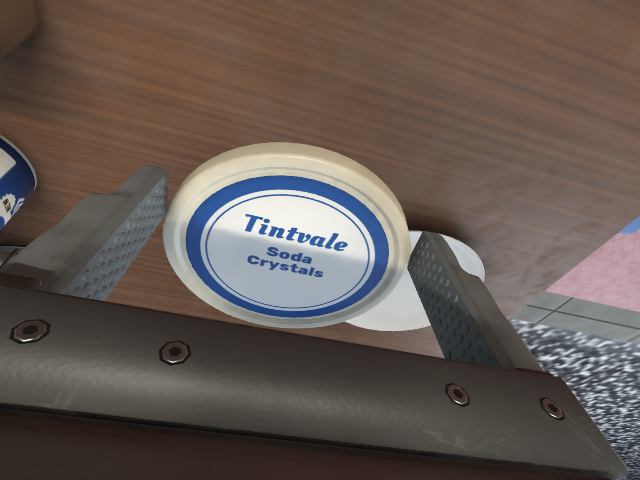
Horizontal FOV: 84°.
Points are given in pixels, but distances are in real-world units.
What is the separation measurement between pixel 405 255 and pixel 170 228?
3.98 inches

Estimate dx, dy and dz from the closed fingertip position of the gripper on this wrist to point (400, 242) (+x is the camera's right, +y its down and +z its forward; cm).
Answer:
(4.3, 0.9, -0.2)

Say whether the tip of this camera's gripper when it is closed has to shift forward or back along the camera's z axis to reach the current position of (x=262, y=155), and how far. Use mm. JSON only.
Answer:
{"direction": "back", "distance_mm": 29}

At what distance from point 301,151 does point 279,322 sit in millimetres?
105

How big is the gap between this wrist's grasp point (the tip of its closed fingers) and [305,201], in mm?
16

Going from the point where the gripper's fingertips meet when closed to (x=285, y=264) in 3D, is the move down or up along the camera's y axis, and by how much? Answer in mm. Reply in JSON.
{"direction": "down", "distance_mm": 19}

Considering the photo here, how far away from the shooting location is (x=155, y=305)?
0.512m

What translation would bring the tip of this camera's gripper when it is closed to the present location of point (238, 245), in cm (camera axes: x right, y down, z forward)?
(-2.7, 1.0, 0.3)

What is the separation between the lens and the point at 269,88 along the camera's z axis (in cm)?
28.4

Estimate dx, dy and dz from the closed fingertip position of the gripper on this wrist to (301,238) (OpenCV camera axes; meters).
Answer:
(0.001, 0.007, -0.001)

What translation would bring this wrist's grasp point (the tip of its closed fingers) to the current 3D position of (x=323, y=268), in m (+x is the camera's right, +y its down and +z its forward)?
(0.011, 0.021, 0.012)

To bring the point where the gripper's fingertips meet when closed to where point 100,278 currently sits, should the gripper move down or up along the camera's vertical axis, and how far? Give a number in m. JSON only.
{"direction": "down", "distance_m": 0.018}

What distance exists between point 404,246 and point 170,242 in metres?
0.101

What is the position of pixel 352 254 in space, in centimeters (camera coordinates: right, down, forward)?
(1.5, 0.6, 15.8)

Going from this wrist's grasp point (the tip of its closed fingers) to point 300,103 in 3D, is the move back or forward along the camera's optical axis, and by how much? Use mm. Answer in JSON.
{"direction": "forward", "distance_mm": 140}

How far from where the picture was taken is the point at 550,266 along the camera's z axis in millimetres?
429

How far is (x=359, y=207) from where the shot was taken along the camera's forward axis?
139mm

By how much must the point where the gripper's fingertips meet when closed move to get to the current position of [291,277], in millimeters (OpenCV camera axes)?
(-5, 26, 17)

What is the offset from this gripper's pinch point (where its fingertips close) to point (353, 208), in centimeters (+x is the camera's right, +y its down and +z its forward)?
(2.2, -0.5, -1.2)

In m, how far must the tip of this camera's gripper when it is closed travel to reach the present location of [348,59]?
0.175
